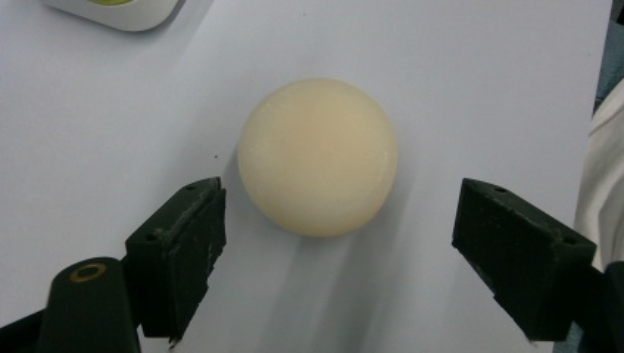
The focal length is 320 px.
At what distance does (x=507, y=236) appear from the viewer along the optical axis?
3.02 inches

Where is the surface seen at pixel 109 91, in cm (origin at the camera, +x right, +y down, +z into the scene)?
(-11.1, -4.7, 17.4)

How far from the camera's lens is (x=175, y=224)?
0.232 ft

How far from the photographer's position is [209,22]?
0.605 feet

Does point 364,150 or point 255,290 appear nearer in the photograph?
point 364,150

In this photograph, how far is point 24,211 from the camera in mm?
158

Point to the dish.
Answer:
(121, 12)

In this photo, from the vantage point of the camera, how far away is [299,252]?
0.484 feet

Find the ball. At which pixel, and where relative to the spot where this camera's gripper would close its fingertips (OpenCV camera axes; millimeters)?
(317, 156), offset (-8, -15, 7)

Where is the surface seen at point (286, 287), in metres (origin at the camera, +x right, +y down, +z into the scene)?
(-0.012, 0.050, 0.144)

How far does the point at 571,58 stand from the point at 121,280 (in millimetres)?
224

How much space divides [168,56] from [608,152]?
31.3cm

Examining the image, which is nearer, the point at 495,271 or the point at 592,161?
the point at 495,271

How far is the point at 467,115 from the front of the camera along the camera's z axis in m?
0.164

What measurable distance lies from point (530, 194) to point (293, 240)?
0.375ft

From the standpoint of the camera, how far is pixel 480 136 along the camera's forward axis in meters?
0.160

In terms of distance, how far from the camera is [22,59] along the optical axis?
182mm

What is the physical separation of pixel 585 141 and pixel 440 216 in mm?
83
